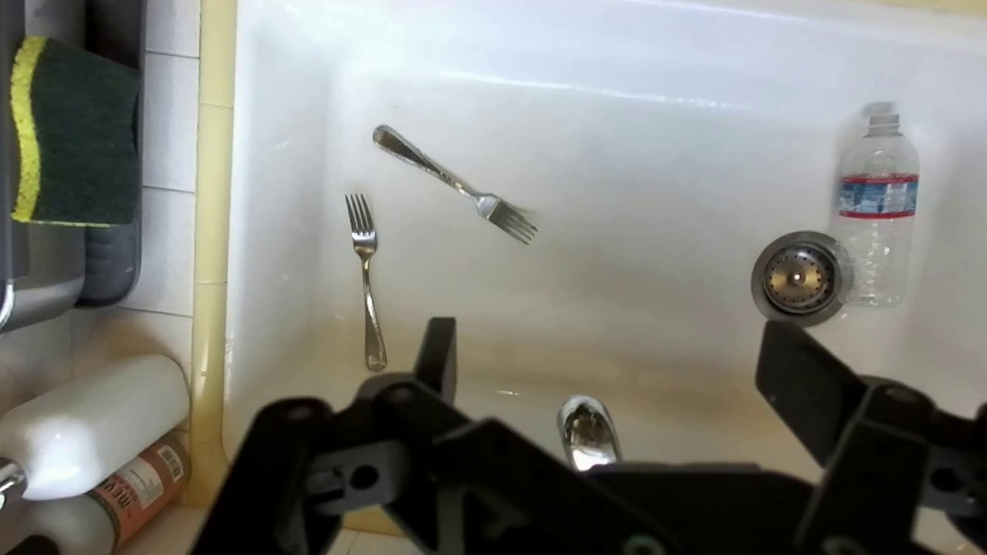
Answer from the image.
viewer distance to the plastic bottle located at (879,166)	57.2 cm
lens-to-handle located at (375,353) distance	67.9 cm
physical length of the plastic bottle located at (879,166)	21.3 cm
